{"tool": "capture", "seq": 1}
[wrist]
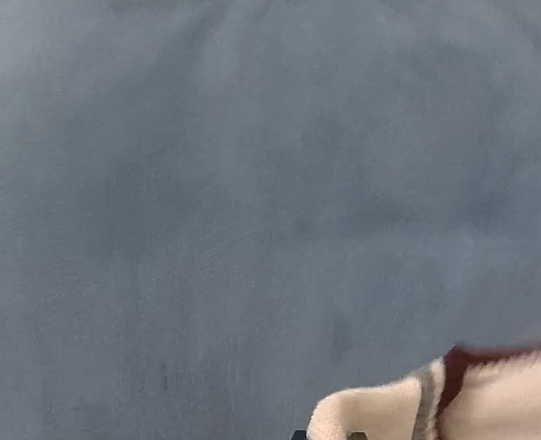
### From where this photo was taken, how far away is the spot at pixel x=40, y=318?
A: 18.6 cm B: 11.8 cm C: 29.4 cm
A

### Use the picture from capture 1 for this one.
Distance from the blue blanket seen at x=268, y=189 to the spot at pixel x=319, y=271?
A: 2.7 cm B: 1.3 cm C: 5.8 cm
C

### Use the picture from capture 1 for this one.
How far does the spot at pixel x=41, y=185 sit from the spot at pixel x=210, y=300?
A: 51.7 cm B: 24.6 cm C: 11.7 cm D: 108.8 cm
C

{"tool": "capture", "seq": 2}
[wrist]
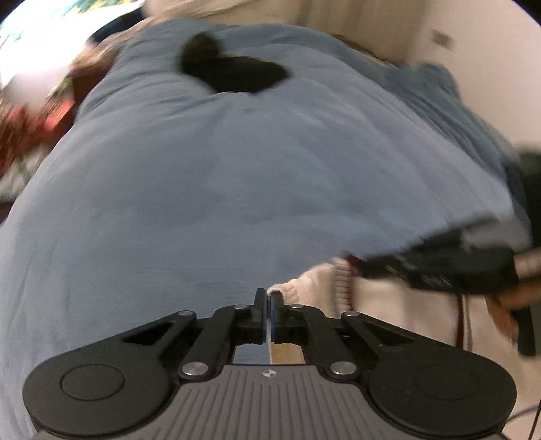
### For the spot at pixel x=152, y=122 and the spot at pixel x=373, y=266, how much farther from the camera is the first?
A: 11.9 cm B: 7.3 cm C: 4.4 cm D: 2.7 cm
A

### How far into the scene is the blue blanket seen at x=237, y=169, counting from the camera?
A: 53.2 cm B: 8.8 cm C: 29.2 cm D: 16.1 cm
C

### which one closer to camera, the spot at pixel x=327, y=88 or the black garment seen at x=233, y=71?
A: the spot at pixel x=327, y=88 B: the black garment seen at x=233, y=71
A

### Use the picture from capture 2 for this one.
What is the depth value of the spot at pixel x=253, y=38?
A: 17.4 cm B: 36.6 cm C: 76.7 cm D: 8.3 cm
C

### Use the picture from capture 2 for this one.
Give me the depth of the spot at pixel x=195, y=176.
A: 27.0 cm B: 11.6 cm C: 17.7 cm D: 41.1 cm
A

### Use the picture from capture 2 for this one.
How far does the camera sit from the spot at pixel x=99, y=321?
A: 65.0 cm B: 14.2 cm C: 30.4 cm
B

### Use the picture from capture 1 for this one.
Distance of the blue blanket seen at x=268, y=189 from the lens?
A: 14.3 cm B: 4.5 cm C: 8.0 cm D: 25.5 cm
D

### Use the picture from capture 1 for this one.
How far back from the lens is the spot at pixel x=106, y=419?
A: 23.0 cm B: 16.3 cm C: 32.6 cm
B

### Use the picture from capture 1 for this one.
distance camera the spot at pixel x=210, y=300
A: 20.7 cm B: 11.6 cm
A

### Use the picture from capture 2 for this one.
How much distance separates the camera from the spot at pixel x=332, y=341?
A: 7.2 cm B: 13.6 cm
A

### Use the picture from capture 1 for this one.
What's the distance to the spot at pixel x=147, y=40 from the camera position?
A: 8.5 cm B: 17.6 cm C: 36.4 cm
C

